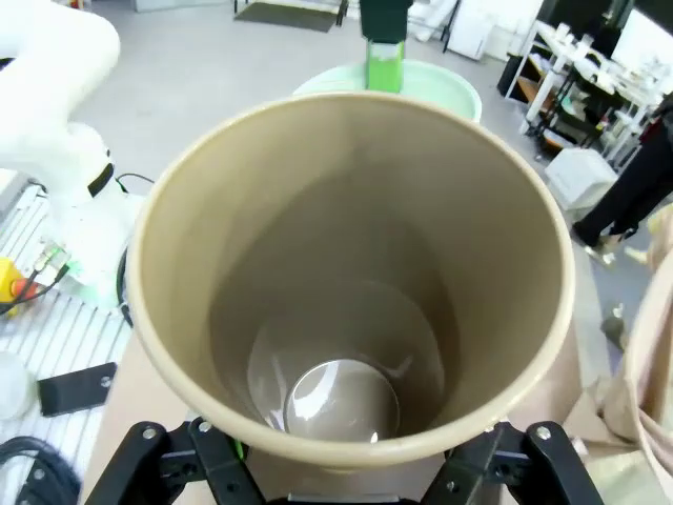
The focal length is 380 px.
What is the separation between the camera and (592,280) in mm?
1813

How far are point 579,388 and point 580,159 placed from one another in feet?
6.530

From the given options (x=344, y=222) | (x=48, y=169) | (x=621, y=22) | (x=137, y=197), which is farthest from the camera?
(x=621, y=22)

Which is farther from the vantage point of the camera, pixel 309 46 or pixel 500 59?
pixel 500 59

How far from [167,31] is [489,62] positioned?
3.019 metres

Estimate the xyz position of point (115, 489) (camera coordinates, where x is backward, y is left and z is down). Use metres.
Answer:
(-0.072, 0.057, 0.058)

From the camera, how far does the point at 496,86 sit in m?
2.910

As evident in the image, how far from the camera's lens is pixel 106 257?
54.0 centimetres

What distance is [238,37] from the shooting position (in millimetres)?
2632

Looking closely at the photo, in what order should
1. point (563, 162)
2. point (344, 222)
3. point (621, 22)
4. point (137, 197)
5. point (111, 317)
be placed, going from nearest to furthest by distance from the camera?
point (344, 222), point (111, 317), point (137, 197), point (563, 162), point (621, 22)

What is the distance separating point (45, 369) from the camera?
0.462 meters

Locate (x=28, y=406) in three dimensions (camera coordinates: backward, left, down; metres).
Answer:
(-0.410, 0.478, 0.222)

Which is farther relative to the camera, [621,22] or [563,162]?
[621,22]

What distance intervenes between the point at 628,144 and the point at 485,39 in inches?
66.52

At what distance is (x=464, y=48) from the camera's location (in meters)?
3.157

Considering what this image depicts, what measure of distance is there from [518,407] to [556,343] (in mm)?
415

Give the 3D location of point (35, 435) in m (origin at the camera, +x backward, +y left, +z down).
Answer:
(-0.399, 0.465, 0.264)

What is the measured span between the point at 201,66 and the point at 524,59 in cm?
244.3

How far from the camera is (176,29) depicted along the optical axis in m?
2.643

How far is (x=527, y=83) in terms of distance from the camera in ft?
8.450

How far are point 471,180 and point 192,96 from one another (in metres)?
2.395

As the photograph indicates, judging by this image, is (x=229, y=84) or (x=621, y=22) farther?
(x=621, y=22)

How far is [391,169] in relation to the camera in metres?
0.128
